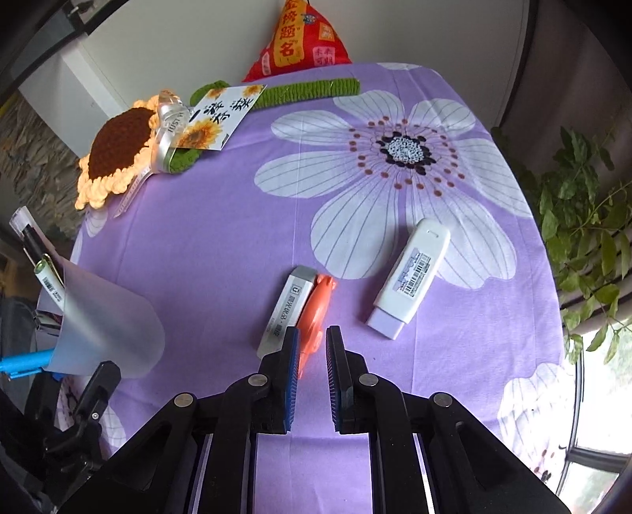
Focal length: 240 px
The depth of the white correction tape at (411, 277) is 13.2 cm.
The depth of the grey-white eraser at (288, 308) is 14.4 cm.
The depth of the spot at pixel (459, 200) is 15.9 cm.
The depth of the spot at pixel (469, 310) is 13.1 cm.
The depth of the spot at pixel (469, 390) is 11.3 cm.
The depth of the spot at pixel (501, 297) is 12.9 cm.
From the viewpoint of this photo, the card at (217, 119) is 21.2 cm away.
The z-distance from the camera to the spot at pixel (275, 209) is 18.4 cm.
